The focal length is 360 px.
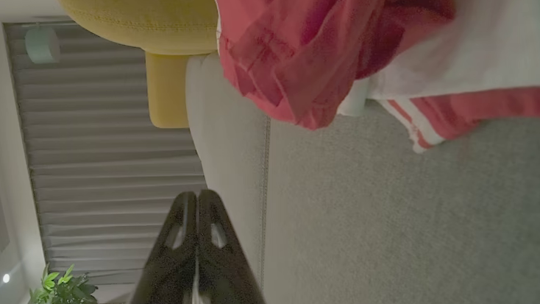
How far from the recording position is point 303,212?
30.8 cm

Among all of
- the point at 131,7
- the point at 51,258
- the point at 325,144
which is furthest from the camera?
the point at 51,258

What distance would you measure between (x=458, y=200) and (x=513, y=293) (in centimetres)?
3.8

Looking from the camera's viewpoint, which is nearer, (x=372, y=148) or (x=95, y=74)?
(x=372, y=148)

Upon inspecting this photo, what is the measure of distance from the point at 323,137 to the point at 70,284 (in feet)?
12.55

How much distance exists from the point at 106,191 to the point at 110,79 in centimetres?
124.1

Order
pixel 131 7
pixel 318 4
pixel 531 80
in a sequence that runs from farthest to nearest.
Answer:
1. pixel 131 7
2. pixel 318 4
3. pixel 531 80

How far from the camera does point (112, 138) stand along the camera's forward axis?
3.69 metres

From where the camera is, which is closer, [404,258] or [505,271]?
[505,271]

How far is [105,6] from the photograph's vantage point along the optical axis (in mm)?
480

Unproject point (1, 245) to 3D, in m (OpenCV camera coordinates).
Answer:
(-2.850, 0.998, 3.345)

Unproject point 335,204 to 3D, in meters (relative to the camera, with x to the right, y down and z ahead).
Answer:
(0.042, 0.035, 0.256)

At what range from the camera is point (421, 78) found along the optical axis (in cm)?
16.4

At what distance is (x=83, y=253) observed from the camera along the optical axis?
153.85 inches

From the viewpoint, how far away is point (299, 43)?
0.14m

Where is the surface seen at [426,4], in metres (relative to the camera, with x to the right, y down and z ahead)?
(0.057, -0.055, 0.151)

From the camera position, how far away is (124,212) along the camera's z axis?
3.92 metres

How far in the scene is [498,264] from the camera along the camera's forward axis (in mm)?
147

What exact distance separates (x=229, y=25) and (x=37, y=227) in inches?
173.80

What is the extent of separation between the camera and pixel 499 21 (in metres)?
0.12

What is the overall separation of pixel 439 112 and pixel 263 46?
0.07 meters

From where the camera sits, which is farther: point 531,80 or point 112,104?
point 112,104
